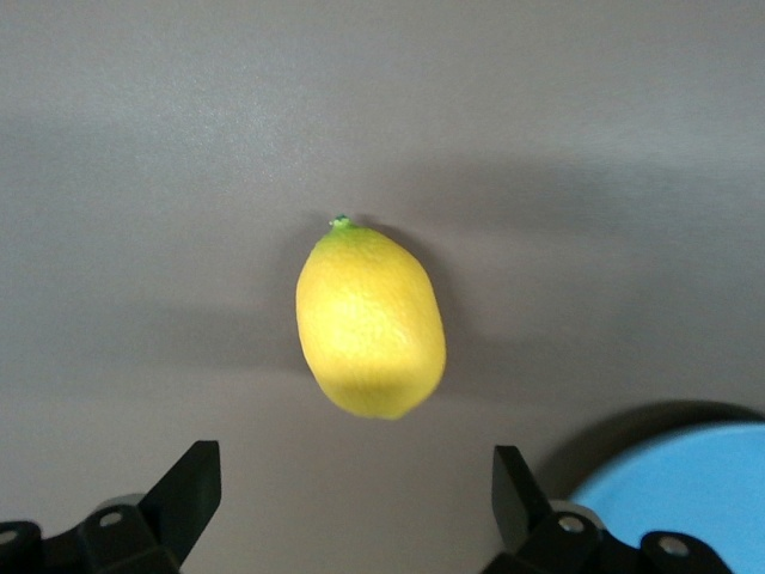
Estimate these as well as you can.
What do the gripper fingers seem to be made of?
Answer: Black plastic or metal
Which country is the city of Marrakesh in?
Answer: Morocco
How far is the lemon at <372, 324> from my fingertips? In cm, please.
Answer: about 5.3 cm
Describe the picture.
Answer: A yellow lemon with a green stem end lies on a plain grey surface, with black gripper fingers at the bottom edge and part of a round blue object at the lower right.
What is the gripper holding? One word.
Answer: Nothing
